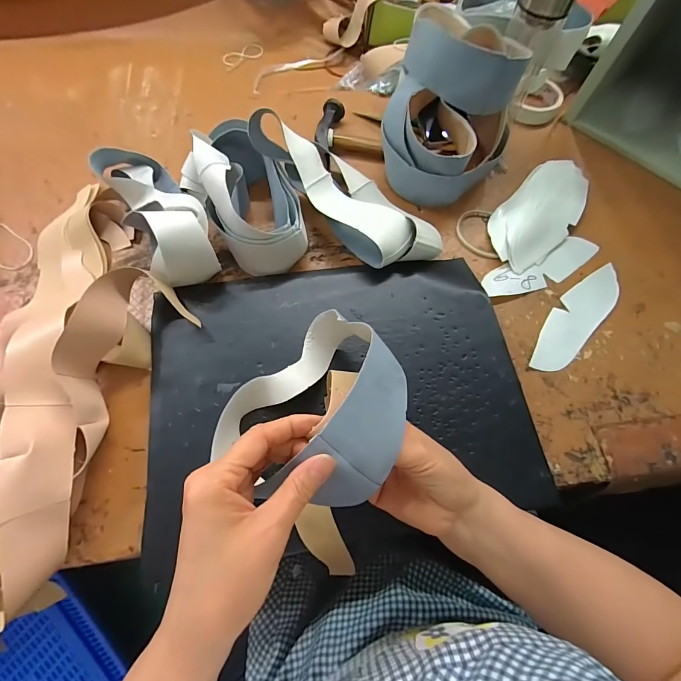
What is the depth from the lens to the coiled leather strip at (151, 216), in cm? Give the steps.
Edges: (116, 148), (195, 284)
Real span across the line of sight ≈ 19.9 cm
Span in pixels = √((195 − 116)² + (284 − 148)²) = 157 px
Focal length ≈ 350 px
Depth = focal length × real span ÷ span in pixels = 350 × 19.9 ÷ 157 = 44.4 cm
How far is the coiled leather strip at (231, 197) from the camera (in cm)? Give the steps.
Edges: (192, 130), (292, 266)
Real span across the line of sight ≈ 22.0 cm
Span in pixels = √((292 − 192)² + (266 − 130)²) = 169 px
Depth = focal length × real span ÷ span in pixels = 350 × 22.0 ÷ 169 = 45.6 cm
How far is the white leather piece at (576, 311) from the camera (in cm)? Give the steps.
Edges: (613, 266), (533, 369)
Real span across the line of sight ≈ 17.6 cm
Span in pixels = √((613 − 533)² + (369 − 266)²) = 130 px
Depth = focal length × real span ÷ span in pixels = 350 × 17.6 ÷ 130 = 47.4 cm
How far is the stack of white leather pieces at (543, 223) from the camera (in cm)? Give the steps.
Edges: (581, 170), (498, 257)
Real span across the line of sight ≈ 18.1 cm
Span in pixels = √((581 − 498)² + (257 − 170)²) = 120 px
Depth = focal length × real span ÷ span in pixels = 350 × 18.1 ÷ 120 = 52.8 cm
